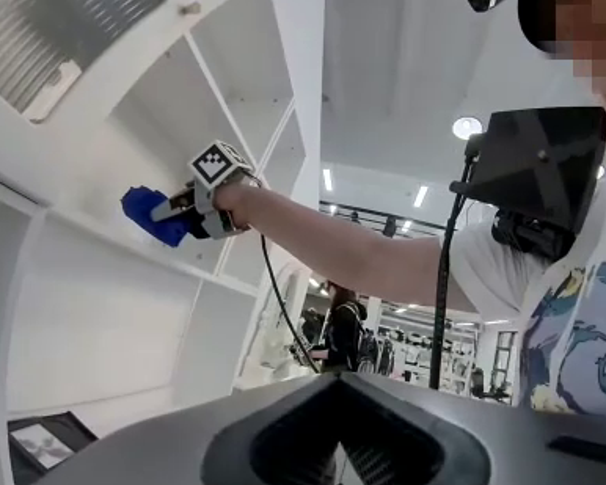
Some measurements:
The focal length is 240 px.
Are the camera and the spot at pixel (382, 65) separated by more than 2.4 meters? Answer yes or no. Yes.
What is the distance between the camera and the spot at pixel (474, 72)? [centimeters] About 332.9 centimeters.
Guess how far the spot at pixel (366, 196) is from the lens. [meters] About 5.820 meters.
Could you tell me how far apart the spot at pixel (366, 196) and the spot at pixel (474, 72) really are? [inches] About 145.6 inches.
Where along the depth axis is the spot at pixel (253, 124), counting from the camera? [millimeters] About 734 millimeters.
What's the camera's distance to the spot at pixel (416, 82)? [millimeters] About 4039 millimeters.
